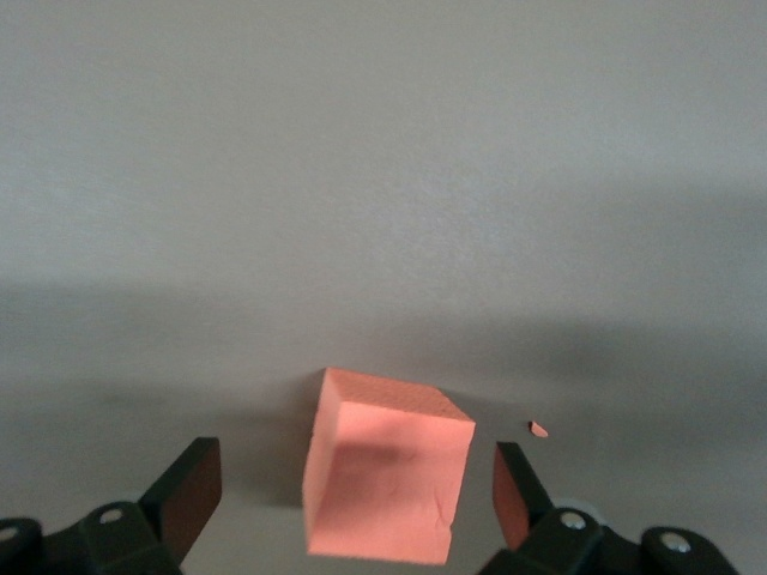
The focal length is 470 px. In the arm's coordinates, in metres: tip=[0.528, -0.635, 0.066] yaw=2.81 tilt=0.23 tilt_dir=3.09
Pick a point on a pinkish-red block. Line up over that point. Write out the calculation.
Pinkish-red block: at (390, 440)
Spot straight below the gripper: (354, 459)
Offset right in the picture ≈ 0.013 m
Offset up in the picture ≈ 0.006 m
Picture right, in the arm's axes = (cos(yaw), sin(yaw)) = (cos(2.81), sin(2.81)) = (-0.946, 0.326)
Picture up, in the arm's axes = (-sin(yaw), cos(yaw)) = (-0.326, -0.946)
Move = offset right · picture right + offset up · picture up = 0.013 · (-0.946, 0.326) + 0.006 · (-0.326, -0.946) = (-0.014, -0.001) m
Target = tip + move = (0.528, -0.635) + (-0.014, -0.001) = (0.514, -0.636) m
Length of the move = √((-0.014)² + (-0.001)²) = 0.014 m
Lined up already (within 0.02 m)? 0.014 < 0.02, so yes
